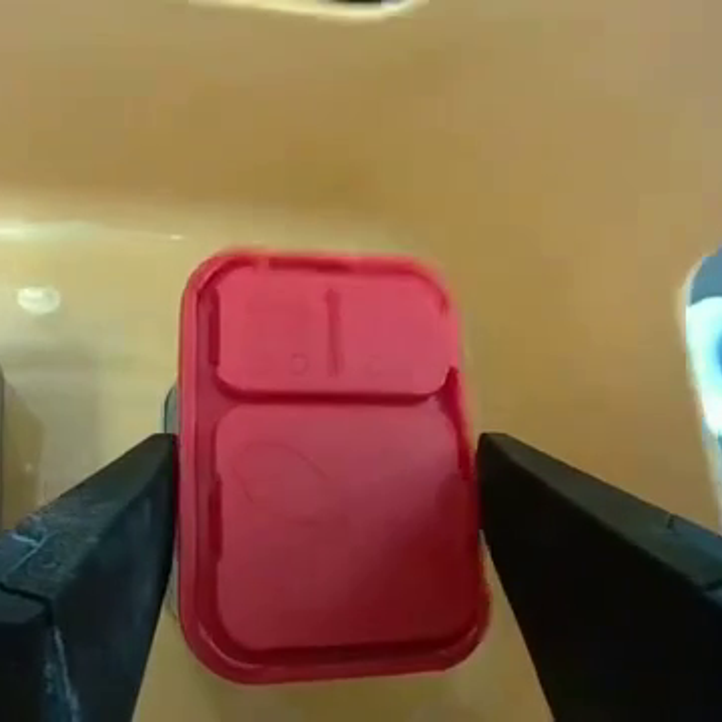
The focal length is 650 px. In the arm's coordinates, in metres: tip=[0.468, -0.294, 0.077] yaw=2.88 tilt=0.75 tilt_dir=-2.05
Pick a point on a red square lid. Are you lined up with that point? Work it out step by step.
Red square lid: at (331, 578)
Where the gripper would land if lowered straight down: (342, 466)
Offset right in the picture ≈ -0.005 m
Offset up in the picture ≈ -0.019 m
Picture right, in the arm's axes = (cos(yaw), sin(yaw)) = (cos(2.88), sin(2.88)) = (-0.966, 0.259)
Picture up, in the arm's axes = (-sin(yaw), cos(yaw)) = (-0.259, -0.966)
Move = offset right × picture right + offset up × picture up = -0.005 × (-0.966, 0.259) + (-0.019) × (-0.259, -0.966) = (0.010, 0.017) m
Target = tip + move = (0.468, -0.294) + (0.010, 0.017) = (0.478, -0.277) m
Length of the move = √(0.010² + 0.017²) = 0.01972 m
Lined up (within 0.02 m)? 0.01972 < 0.02, so yes
